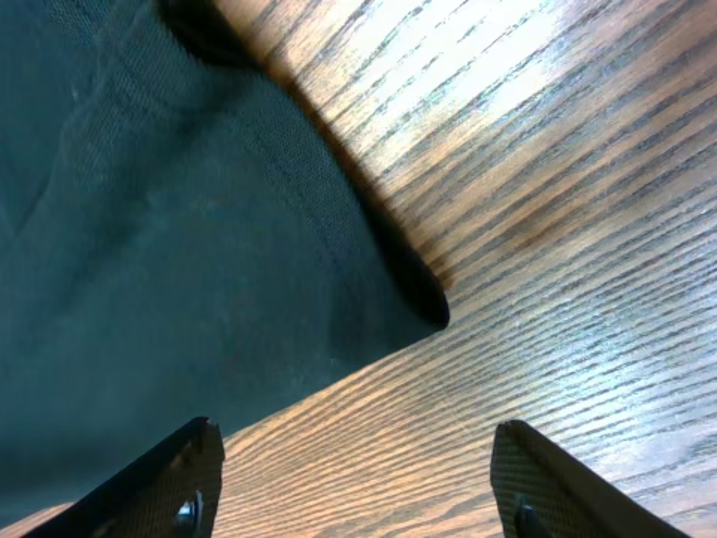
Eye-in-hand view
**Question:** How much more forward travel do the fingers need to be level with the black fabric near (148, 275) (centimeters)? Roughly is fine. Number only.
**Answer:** 8

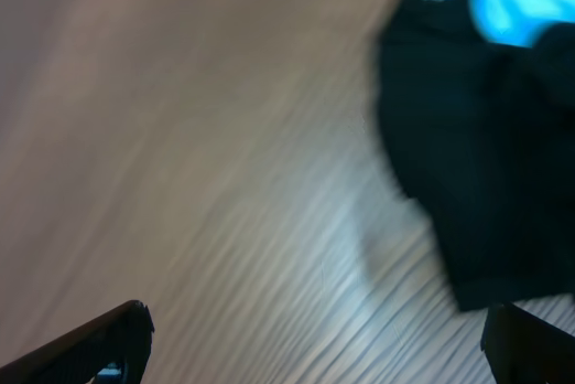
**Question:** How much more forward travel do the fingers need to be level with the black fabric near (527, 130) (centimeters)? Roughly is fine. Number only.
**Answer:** 13

